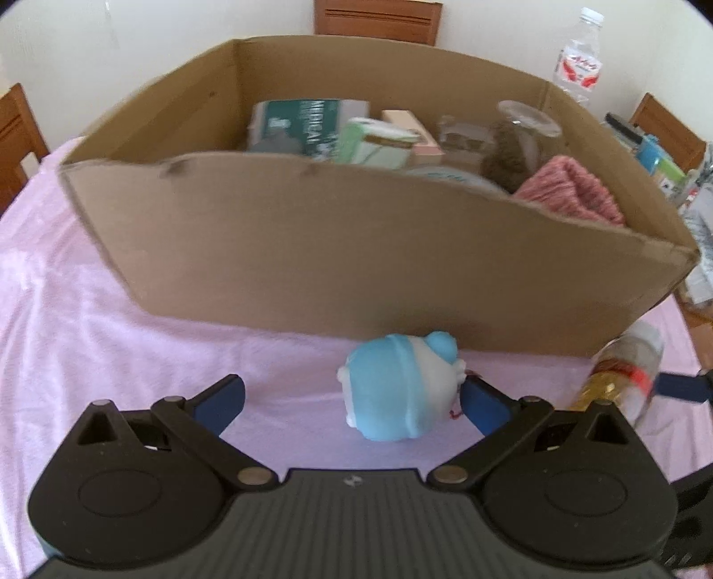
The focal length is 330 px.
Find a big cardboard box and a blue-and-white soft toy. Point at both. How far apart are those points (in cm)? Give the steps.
Big cardboard box: pixel (211, 232), depth: about 10.4 cm
Blue-and-white soft toy: pixel (399, 382), depth: about 11.7 cm
Offset across the image: about 8.4 cm
Depth offset = 11.7 - 10.4 = 1.3 cm
Total distance = sqrt(offset across the image^2 + depth offset^2) = sqrt(8.4^2 + 1.3^2) = 8.5 cm
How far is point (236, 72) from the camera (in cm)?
22.4
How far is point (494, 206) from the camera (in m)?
0.084
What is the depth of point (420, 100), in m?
0.247
